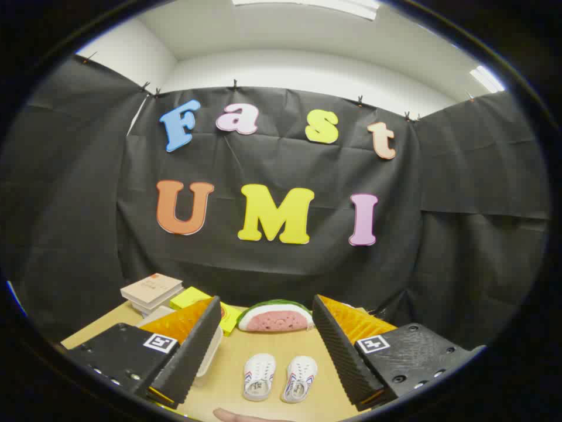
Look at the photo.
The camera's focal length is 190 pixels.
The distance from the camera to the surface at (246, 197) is 35.3 in.
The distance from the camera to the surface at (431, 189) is 32.7 in.
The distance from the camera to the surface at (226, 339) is 19.4 in.
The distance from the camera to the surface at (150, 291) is 21.9 in.
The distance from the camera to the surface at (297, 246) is 35.1 in.
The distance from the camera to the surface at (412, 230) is 35.8 in.
